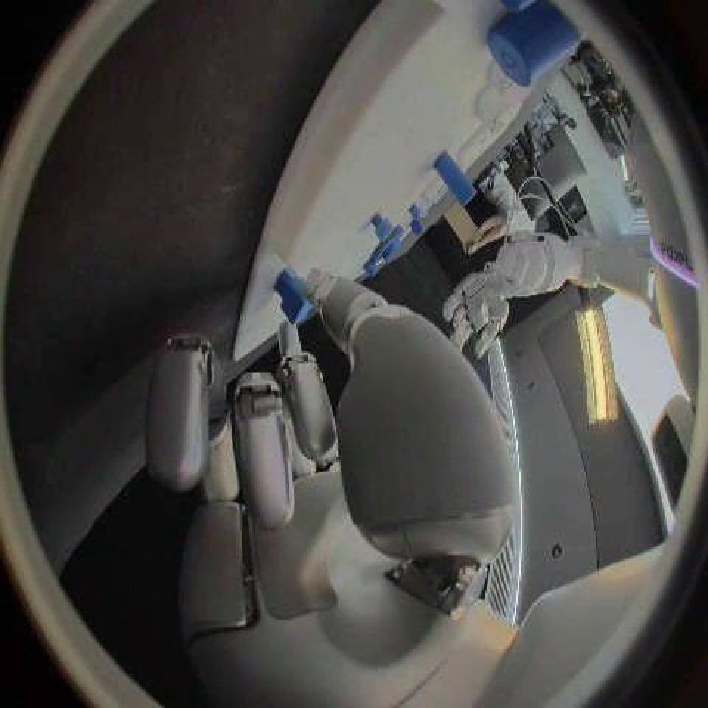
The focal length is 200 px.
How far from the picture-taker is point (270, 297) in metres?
0.135

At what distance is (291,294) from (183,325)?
6.5cm

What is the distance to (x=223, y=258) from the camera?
8.0cm

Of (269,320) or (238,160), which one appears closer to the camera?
(238,160)

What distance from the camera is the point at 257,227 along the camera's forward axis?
8.3 centimetres

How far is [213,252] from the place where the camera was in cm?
7.2

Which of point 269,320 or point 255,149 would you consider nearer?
point 255,149

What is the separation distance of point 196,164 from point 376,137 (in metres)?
0.064

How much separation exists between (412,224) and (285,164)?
0.321 meters

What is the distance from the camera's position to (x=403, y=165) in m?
0.095

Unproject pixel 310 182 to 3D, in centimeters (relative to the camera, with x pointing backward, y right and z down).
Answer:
(-6.6, -1.5, -5.4)

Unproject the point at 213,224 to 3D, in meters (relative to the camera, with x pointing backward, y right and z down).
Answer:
(-0.062, -0.053, -0.041)

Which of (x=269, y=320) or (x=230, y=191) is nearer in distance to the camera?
(x=230, y=191)

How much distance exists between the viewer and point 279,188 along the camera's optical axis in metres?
0.070

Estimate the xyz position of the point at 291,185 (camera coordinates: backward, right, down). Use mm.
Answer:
(-68, -23, -55)

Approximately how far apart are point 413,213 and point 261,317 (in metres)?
0.219

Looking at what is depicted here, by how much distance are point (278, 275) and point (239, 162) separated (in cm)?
7.0

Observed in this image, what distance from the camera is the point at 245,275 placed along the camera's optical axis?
0.335ft

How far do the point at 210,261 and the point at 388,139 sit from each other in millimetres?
89

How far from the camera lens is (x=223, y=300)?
0.101m

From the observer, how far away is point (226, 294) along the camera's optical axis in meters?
0.100
